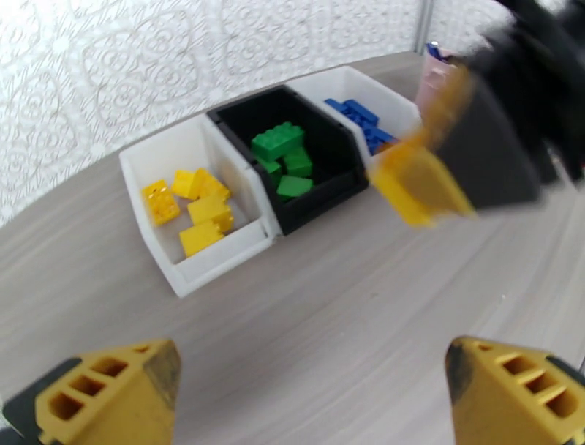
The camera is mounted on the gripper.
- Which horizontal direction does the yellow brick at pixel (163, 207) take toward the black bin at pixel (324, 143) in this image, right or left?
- right
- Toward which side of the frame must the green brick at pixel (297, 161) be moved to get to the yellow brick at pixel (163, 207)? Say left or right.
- left
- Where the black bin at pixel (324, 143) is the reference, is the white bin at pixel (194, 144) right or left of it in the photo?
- left
